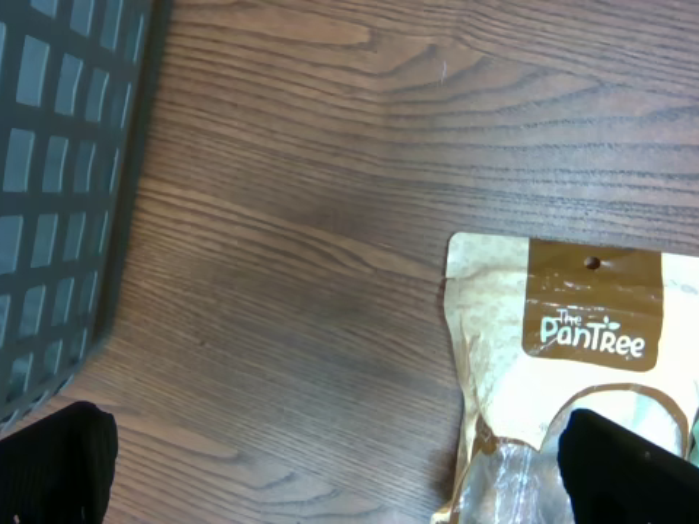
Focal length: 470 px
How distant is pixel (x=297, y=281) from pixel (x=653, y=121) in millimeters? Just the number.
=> 220
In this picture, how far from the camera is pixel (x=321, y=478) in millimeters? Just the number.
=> 314
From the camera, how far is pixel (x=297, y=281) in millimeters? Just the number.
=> 301
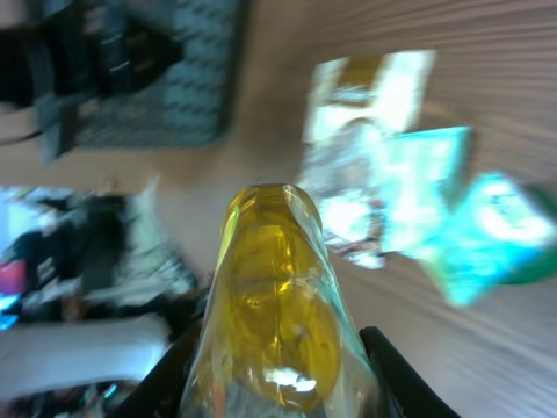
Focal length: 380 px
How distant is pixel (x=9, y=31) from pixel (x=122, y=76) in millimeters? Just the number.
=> 80
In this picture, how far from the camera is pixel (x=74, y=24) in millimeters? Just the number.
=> 293
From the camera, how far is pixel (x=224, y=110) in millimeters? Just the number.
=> 643
